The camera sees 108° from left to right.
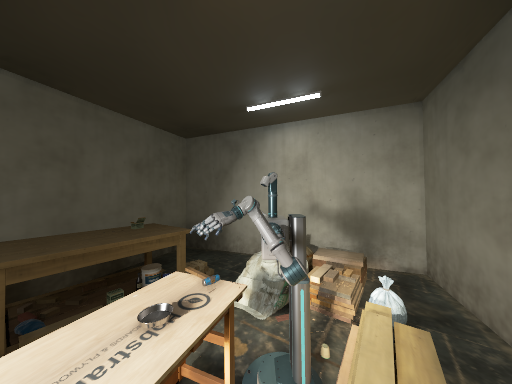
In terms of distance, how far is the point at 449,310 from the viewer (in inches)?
81.72

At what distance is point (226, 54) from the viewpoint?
1.99 metres

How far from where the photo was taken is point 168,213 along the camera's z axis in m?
4.34

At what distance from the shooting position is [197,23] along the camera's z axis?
64.16 inches

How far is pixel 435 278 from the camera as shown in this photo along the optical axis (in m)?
2.74

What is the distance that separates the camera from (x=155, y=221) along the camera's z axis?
401.6 centimetres

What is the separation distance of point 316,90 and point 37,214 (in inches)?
161.12

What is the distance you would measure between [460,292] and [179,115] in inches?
189.22

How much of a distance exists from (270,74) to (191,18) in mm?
1040

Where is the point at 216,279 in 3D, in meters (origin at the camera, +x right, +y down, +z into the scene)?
(-0.264, 0.585, 1.252)

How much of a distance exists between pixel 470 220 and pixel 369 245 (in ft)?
4.78

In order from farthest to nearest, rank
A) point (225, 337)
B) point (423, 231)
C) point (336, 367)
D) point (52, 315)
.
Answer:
point (423, 231), point (52, 315), point (336, 367), point (225, 337)

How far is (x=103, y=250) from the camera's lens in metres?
1.94

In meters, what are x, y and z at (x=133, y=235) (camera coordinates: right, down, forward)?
(-1.545, 0.548, 2.361)

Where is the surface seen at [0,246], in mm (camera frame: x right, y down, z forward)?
(-2583, 551, 1893)

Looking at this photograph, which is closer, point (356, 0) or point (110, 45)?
point (356, 0)

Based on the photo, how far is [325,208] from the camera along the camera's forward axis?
11.744 ft

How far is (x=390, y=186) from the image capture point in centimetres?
319.1

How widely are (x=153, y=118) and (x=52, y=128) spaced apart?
4.692 feet

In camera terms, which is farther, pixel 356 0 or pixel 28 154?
pixel 28 154

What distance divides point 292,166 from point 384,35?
231.7 cm

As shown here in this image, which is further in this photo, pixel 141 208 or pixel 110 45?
pixel 141 208

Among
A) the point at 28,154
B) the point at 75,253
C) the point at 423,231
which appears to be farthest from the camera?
the point at 423,231
